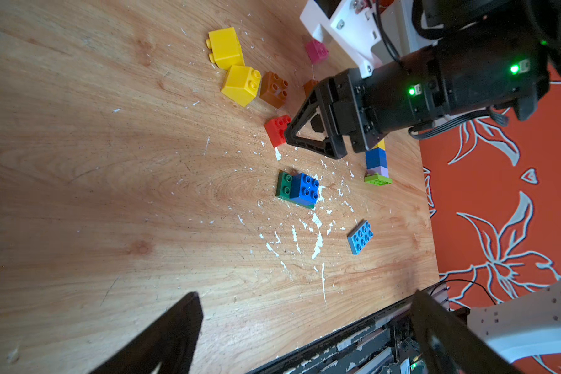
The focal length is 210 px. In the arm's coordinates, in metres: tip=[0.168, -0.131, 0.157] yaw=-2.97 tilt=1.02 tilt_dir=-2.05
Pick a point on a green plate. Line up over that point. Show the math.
Green plate: at (284, 184)
Where the gripper would land: (194, 273)
Error right in the image ≈ 0.097 m
Error up in the image ≈ 0.096 m
Image right, in the arm's axes = (cos(yaw), sin(yaw)) = (cos(-2.97), sin(-2.97)) = (-0.985, -0.171)
Image up, in the arm's axes = (-sin(yaw), cos(yaw)) = (0.171, -0.985)
Move = error right * image right + error up * image up = 0.097 * (-0.985, -0.171) + 0.096 * (0.171, -0.985) = (-0.079, -0.111) m
Goal = tip + move = (0.168, -0.131) + (-0.079, -0.111) = (0.089, -0.242) m
Distance to move = sqrt((-0.079)^2 + (-0.111)^2) = 0.136 m
Already lined up (within 0.02 m)? 0.136 >= 0.02, so no
